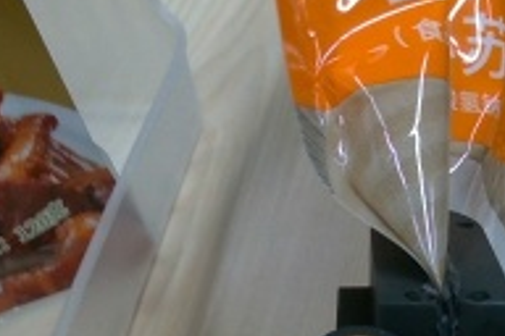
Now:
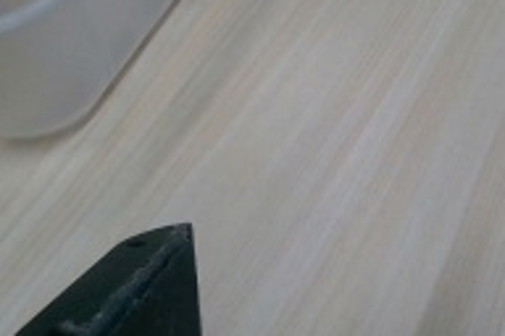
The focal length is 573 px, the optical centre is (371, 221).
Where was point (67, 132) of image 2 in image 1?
out of view
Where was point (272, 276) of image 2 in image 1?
out of view
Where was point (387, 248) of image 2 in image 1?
out of view
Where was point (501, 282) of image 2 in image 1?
out of view
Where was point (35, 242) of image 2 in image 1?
out of view
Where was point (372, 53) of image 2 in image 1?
out of view
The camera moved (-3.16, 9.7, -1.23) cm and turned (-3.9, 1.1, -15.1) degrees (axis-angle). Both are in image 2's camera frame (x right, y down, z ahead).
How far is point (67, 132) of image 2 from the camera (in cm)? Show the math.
Same point in image 1: out of view, so can't triangulate
Depth ≈ 17.8 cm
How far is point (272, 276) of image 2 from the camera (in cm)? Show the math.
Same point in image 1: out of view, so can't triangulate
Depth ≈ 16.2 cm
